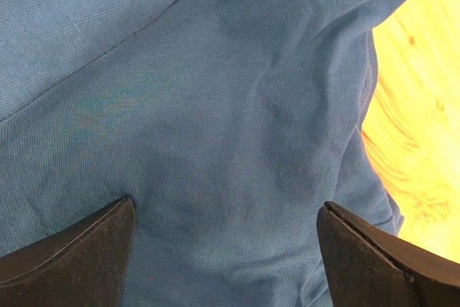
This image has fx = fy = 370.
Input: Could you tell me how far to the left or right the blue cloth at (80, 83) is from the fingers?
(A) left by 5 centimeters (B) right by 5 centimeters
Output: A
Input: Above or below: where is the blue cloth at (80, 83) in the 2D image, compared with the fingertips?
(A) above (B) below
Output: A
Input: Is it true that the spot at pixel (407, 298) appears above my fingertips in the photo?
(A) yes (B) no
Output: B
